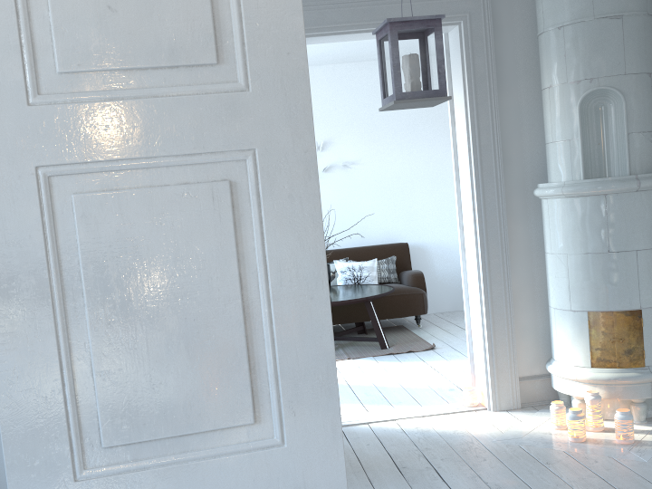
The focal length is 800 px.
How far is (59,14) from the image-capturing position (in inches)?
58.3

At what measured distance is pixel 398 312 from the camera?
7912 millimetres

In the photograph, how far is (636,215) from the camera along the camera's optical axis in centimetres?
433

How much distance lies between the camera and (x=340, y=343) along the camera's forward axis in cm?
762

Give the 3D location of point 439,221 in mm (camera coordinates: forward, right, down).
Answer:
(8933, 1248, -252)

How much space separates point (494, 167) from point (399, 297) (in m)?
3.26

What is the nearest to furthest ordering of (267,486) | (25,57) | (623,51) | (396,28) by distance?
(25,57) → (267,486) → (396,28) → (623,51)

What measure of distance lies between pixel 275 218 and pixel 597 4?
3.35 meters

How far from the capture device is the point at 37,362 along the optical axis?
4.87ft

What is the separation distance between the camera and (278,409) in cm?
162

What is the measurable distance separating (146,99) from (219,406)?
0.62 metres

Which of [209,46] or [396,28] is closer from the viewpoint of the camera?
[209,46]

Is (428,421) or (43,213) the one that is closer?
(43,213)

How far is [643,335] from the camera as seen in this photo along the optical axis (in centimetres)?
437

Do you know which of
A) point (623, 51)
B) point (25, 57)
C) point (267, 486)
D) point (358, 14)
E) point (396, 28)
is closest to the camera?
point (25, 57)

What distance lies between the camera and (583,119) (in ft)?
14.7

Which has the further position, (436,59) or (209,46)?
(436,59)

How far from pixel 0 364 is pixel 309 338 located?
0.60 m

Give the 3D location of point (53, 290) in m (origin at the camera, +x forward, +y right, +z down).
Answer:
(1.49, -0.51, 0.09)

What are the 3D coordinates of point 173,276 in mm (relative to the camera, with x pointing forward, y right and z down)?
(1552, -298, 63)

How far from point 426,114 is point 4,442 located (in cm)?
779

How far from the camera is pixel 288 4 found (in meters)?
1.60

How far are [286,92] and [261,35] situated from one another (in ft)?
0.39
